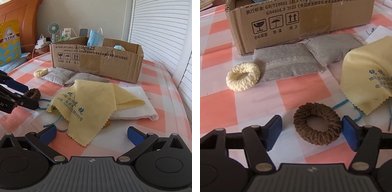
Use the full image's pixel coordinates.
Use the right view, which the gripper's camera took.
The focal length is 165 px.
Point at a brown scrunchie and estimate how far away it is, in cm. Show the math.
Location: (317, 123)
Opposite edges: (295, 112), (339, 134)
Span in pixels = √((339 − 295)² + (134 − 112)²) = 49 px
Physical span ≈ 4.6 cm
Depth = focal length × physical span / span in pixels = 165 × 4.6 / 49 = 15.5 cm
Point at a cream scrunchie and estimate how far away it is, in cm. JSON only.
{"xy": [243, 76], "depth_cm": 19.3}
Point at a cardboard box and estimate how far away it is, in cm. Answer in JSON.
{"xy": [314, 19], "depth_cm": 24.2}
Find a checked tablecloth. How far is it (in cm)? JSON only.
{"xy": [210, 108], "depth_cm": 17.1}
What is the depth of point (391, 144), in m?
0.084
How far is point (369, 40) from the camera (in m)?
0.258
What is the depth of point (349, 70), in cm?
19.7
